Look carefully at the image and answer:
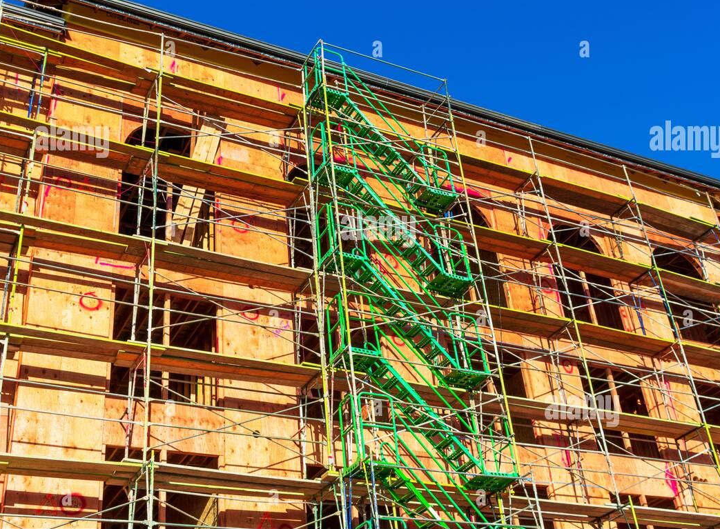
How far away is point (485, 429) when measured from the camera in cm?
2024

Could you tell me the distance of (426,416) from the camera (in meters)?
18.7

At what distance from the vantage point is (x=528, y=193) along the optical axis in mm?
24770

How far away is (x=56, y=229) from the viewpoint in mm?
17063

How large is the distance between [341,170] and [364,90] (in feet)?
14.1

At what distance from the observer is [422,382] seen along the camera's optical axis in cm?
1997

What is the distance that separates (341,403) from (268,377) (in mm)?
1473

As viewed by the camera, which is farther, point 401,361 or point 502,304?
point 502,304

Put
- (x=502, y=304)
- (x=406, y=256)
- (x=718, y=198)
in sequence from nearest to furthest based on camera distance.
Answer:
(x=406, y=256), (x=502, y=304), (x=718, y=198)

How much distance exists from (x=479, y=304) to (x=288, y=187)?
4.92 meters

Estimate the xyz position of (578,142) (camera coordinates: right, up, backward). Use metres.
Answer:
(6.36, 3.56, -27.02)

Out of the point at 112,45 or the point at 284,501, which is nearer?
the point at 284,501

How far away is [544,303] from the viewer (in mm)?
23136

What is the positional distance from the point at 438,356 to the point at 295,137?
6.34 m

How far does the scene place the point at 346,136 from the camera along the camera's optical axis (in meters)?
22.2

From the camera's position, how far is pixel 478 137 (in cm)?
2527

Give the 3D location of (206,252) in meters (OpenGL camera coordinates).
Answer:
(-2.97, 0.24, -18.05)

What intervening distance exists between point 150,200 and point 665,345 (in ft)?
43.2

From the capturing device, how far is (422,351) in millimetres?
20437

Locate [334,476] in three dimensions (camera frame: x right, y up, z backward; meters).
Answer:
(-0.45, -3.74, -16.42)

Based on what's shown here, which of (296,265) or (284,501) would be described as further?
(296,265)

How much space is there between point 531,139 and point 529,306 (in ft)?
17.0

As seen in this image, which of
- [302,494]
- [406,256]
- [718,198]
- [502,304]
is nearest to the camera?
[302,494]
